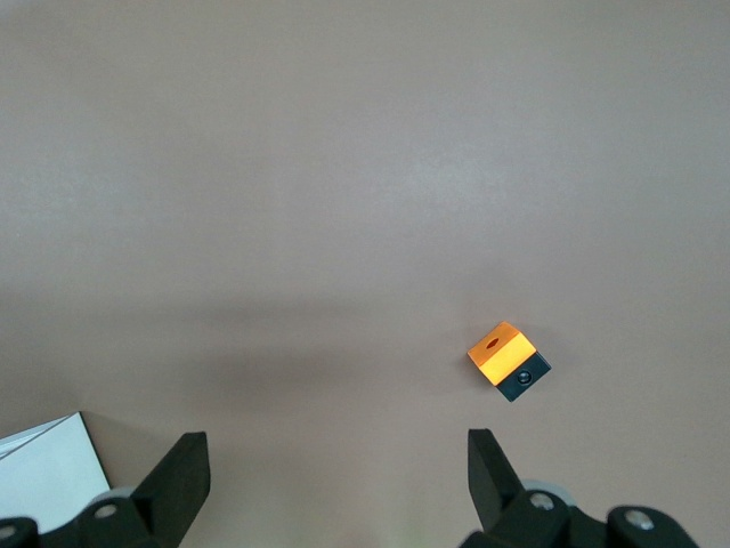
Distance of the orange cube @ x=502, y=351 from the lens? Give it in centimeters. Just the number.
56.7
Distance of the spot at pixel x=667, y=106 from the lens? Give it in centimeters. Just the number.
60.0
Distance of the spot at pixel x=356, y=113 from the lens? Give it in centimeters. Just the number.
60.7
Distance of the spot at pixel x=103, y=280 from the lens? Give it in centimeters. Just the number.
63.8
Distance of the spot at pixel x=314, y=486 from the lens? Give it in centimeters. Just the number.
67.0
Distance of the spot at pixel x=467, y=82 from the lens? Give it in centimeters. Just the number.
60.0
